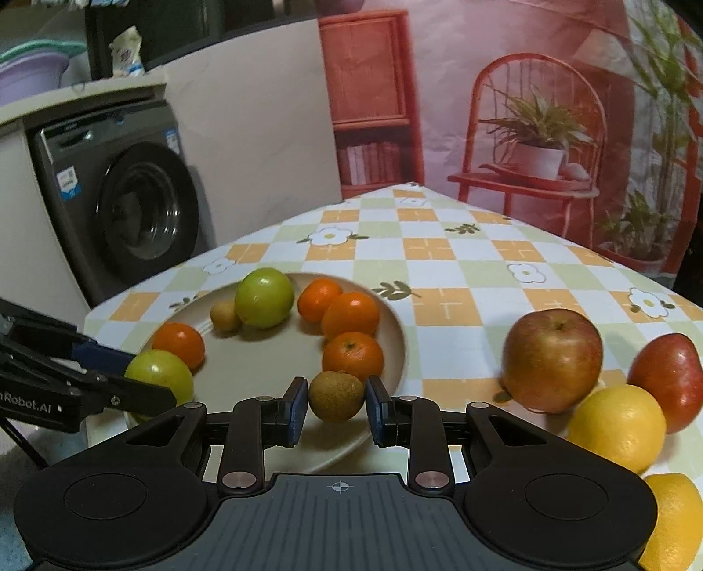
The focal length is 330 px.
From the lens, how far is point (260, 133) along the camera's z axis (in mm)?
1020

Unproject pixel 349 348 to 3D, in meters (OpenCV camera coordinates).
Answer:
(0.008, 0.024, 0.191)

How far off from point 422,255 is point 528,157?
600 millimetres

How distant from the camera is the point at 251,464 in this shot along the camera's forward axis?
63mm

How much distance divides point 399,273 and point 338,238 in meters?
0.11

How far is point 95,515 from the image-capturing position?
3.7cm

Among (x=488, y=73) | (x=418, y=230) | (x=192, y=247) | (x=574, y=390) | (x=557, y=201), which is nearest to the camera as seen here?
(x=574, y=390)

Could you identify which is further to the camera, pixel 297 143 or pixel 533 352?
pixel 297 143

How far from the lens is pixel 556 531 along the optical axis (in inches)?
1.41

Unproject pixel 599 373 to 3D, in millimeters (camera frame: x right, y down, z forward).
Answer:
(149, 38, 138)

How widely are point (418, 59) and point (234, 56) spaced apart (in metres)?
0.68

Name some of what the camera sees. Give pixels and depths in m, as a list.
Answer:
- small brown fruit [336, 395]: 0.133 m
- washing machine [127, 215]: 0.965 m

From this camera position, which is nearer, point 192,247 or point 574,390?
point 574,390

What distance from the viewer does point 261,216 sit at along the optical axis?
3.985ft

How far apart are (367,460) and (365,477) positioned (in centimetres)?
11.7

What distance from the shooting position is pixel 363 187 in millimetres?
791

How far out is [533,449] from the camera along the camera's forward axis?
6.0 cm

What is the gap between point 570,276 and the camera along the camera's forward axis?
0.29 metres
